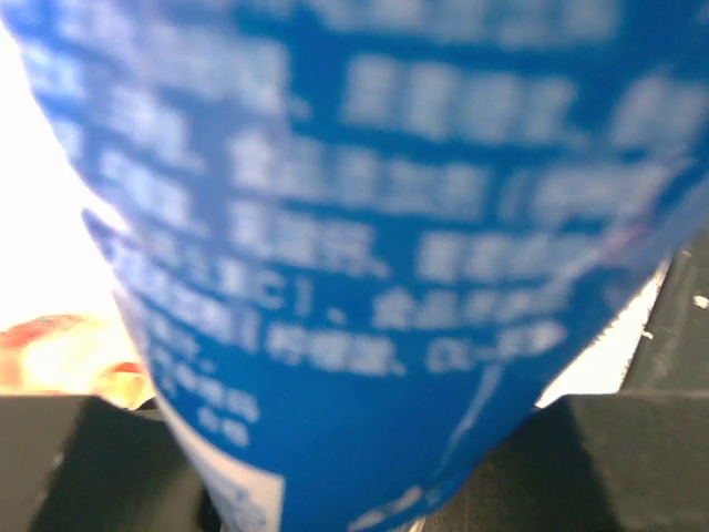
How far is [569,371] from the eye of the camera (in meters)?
0.23

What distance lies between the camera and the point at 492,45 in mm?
35

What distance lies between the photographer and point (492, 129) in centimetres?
3.8

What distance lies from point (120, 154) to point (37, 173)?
0.21 metres

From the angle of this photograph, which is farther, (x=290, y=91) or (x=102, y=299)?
(x=102, y=299)

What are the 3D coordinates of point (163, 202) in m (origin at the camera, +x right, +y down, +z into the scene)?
(-0.018, -0.007, 0.042)

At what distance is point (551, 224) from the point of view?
4.2 centimetres

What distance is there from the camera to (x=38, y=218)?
20.8cm

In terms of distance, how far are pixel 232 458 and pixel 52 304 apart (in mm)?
203

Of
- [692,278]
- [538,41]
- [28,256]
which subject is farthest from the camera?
[692,278]

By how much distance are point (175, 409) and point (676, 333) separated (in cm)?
28.0

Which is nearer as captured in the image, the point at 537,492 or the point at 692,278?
the point at 537,492

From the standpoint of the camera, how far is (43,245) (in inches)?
8.23

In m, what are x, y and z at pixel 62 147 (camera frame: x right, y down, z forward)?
(-0.028, -0.012, 0.042)

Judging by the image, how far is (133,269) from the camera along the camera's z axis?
47mm

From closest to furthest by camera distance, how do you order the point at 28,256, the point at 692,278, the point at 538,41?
the point at 538,41
the point at 28,256
the point at 692,278

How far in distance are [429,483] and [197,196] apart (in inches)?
1.94

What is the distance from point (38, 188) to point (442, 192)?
23.1 cm

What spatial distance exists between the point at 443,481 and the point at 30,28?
71 mm

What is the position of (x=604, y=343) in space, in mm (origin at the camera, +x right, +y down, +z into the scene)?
(141, 40, 235)

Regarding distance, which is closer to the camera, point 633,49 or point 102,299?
point 633,49

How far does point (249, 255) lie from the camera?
4.3cm

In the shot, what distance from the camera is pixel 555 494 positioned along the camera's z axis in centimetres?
4.5
